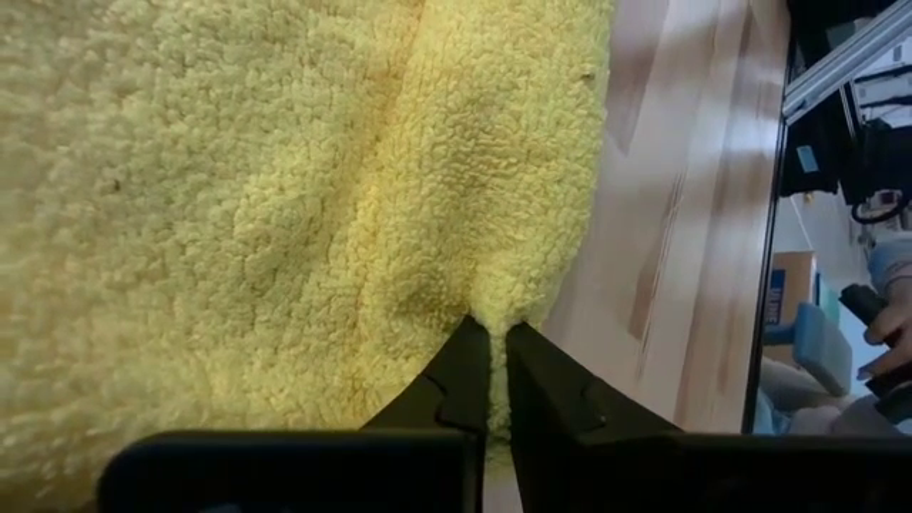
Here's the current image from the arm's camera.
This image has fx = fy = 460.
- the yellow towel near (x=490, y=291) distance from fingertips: 13 mm
